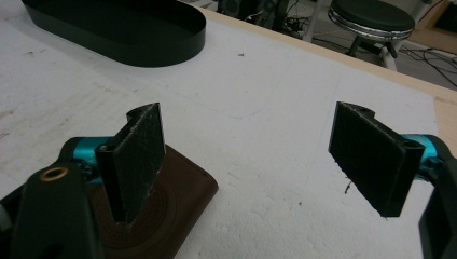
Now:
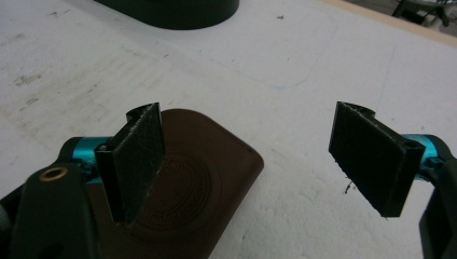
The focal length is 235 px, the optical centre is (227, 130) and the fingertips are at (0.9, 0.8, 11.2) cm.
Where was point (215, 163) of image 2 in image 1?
[172, 186]
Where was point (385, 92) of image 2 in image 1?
[329, 118]
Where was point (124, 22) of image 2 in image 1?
[98, 60]
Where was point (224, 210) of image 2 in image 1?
[179, 228]
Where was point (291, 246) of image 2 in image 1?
out of view
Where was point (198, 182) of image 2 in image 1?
[156, 204]
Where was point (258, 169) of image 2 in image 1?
[212, 191]
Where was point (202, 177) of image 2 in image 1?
[160, 199]
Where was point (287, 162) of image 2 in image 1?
[241, 183]
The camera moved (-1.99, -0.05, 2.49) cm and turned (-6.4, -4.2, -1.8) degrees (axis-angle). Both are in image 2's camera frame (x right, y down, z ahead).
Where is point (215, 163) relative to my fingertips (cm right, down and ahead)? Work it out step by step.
Match in image 1: (172, 186)
Lens distortion: small
With the camera's turn undone = (172, 186) rotated by (6.4, 4.2, 1.8) degrees = (190, 157)
Parallax in x = 190 - 215 = -25 px
Pixels from centre = 190 - 227 = -37 px
Depth = (focal length × move right - pixels from centre × move ahead) / parallax = (235 × (-1.99) - (-37) × 2.49) / (-25) = (-467.65 - (-92.13)) / (-25) = -375.52 / (-25) = 15.0 cm
Right of the camera = (x - centre x) × depth / focal length = (215 - 227) × 15.0 / 235 = -0.8 cm
Down from the camera = (y - centre y) × depth / focal length = (163 - 130) × 15.0 / 235 = 2.1 cm
Offset = (right, down, depth) - fingertips = (-0.8, 2.1, 15.0) - (0.9, 0.8, 11.2) = (-1.7, 1.3, 3.8) cm
Between the fingers? no
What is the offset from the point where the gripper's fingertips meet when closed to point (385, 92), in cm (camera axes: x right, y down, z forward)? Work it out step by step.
Match in image 1: (329, 118)
Lens distortion: small
With the camera's turn undone = (329, 118) rotated by (6.4, 4.2, 1.8) degrees = (352, 94)
Parallax in x = 352 - 385 = -33 px
Pixels from centre = 352 - 227 = 125 px
Depth = (focal length × move right - pixels from centre × move ahead) / parallax = (235 × (-1.99) - 125 × 2.49) / (-33) = (-467.65 - 311.25) / (-33) = -778.9 / (-33) = 23.6 cm
Right of the camera ≈ 16.0 cm
Down from the camera ≈ -3.9 cm
Offset = (right, down, depth) - fingertips = (16.0, -3.9, 23.6) - (0.9, 0.8, 11.2) = (15.1, -4.7, 12.4) cm
Between the fingers? no
